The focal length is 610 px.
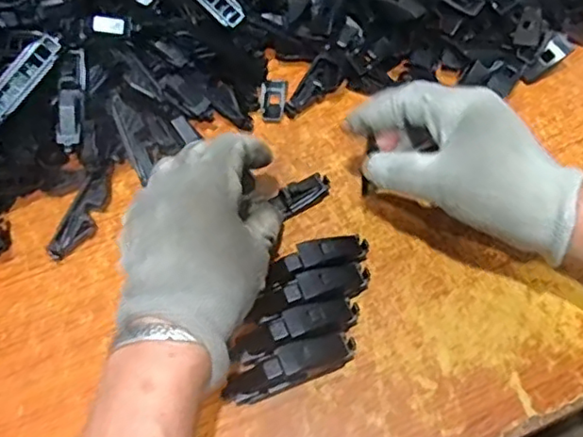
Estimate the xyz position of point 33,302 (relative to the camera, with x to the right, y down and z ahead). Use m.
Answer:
(-0.171, 0.056, 0.406)

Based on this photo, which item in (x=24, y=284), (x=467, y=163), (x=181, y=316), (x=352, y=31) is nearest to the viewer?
(x=181, y=316)

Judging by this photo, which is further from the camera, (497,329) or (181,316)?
(497,329)

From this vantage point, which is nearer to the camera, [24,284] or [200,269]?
[200,269]

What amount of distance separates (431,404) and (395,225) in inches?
4.86

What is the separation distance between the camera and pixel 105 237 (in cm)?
43.1

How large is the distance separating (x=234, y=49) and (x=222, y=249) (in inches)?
8.02

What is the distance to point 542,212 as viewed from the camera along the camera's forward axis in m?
0.328

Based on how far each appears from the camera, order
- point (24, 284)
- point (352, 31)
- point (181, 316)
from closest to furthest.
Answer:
point (181, 316) → point (24, 284) → point (352, 31)

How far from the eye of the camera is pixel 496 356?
37.0 centimetres

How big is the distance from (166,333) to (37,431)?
4.79 inches

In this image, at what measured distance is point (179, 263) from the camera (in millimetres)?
322

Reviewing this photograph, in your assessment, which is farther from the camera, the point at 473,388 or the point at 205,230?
the point at 473,388

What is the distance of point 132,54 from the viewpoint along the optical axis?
450 millimetres

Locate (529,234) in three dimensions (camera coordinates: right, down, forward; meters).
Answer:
(0.130, 0.009, 0.334)

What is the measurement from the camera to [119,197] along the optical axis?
44.7 cm

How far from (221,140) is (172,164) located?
0.036 m

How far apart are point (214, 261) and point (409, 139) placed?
0.172 m

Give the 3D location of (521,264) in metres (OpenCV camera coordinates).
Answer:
(0.150, 0.030, 0.400)

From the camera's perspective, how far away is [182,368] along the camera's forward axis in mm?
301

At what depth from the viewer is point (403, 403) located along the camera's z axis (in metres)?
0.358

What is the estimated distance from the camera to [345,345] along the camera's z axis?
1.221 ft

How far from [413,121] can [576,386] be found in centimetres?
18.4
